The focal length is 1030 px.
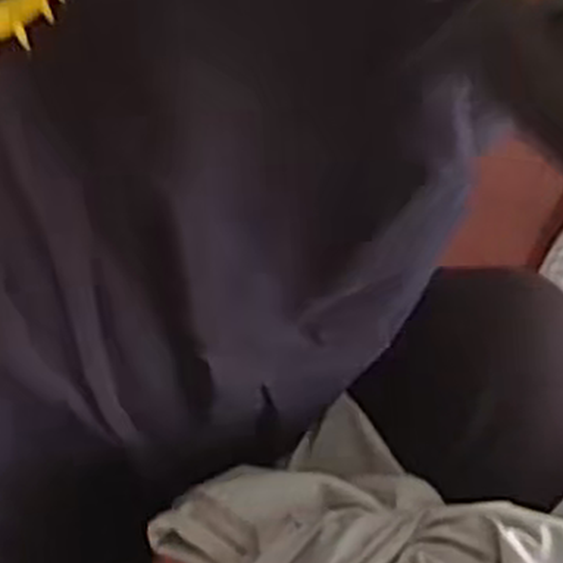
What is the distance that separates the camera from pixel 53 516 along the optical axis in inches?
22.84

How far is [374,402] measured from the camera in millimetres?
633

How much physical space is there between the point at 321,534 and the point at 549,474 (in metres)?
0.143

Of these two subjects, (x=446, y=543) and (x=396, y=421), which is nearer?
(x=446, y=543)

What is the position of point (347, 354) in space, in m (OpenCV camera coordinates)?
(0.036, 0.041, 0.568)

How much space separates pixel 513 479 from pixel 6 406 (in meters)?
0.286

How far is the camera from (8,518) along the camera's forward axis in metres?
0.547

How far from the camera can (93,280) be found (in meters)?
0.489

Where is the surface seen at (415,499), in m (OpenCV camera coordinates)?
(0.074, 0.121, 0.568)

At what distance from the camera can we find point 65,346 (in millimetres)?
509

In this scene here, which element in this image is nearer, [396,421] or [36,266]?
[36,266]

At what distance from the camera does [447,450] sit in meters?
0.604

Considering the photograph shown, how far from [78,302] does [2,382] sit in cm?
5.6

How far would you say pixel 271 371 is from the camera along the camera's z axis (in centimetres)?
55.4

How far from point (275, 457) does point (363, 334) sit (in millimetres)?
137

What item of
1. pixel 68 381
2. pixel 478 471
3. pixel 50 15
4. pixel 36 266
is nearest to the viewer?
pixel 50 15

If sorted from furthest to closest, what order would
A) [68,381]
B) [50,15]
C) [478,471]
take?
[478,471] → [68,381] → [50,15]

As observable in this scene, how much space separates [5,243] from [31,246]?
0.042 feet

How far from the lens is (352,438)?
2.079 ft

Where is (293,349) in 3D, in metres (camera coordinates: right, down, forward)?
(0.006, 0.036, 0.549)

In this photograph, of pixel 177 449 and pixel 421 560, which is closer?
pixel 421 560

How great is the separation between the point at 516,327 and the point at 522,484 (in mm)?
90

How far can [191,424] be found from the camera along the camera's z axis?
1.863 feet
